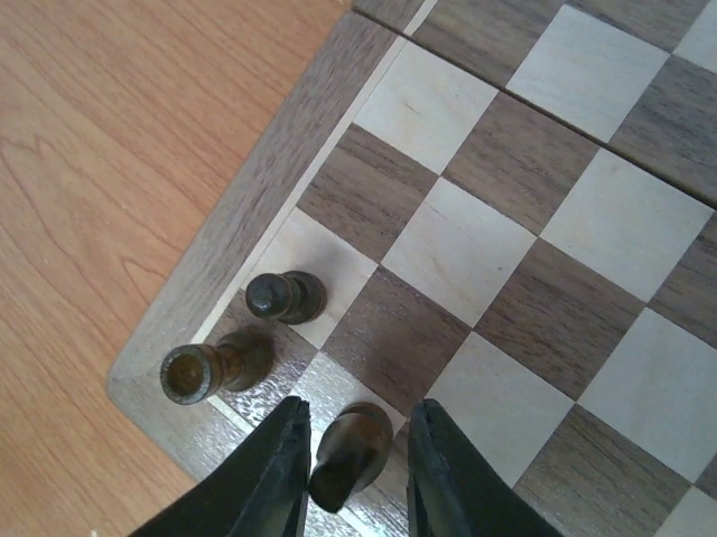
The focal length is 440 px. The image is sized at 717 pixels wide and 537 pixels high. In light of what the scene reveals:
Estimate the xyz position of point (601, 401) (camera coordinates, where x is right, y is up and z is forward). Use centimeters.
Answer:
(6.0, -3.3, 10.8)

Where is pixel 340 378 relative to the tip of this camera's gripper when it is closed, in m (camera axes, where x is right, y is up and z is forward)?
(-0.006, 0.001, 0.026)

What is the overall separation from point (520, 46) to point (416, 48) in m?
0.029

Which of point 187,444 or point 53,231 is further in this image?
point 53,231

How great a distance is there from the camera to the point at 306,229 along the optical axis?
12.8cm

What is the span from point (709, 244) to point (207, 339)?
13.6 centimetres

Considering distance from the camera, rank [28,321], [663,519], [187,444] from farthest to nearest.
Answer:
[28,321] → [187,444] → [663,519]

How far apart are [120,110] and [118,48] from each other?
2.7 cm

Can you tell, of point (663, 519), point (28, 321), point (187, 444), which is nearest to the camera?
point (663, 519)

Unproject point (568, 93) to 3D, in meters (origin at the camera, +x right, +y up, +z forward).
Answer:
(0.056, 0.046, 0.116)

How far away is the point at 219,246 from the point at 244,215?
1.2 cm

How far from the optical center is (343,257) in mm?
125

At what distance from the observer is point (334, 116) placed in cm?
12.9

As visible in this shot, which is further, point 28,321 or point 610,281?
point 28,321

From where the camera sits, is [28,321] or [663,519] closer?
[663,519]

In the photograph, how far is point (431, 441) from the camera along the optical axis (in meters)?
0.070

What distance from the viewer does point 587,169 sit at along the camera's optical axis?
0.372 ft

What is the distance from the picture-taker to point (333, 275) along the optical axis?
0.125 metres

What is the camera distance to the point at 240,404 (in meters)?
0.128

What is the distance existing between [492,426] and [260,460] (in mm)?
71

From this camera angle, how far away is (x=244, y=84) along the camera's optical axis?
6.50 inches

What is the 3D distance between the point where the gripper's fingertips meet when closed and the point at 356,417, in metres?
0.011

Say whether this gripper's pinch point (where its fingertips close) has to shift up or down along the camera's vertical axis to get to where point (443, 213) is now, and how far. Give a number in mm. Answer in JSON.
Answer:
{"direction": "up", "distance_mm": 47}

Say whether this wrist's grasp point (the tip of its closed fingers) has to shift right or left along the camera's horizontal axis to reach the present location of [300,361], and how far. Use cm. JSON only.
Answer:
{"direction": "left", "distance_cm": 1.8}

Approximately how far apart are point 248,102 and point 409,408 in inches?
4.86

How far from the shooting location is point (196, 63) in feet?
0.559

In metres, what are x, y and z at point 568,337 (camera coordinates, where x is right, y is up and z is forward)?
(0.053, -0.018, 0.111)
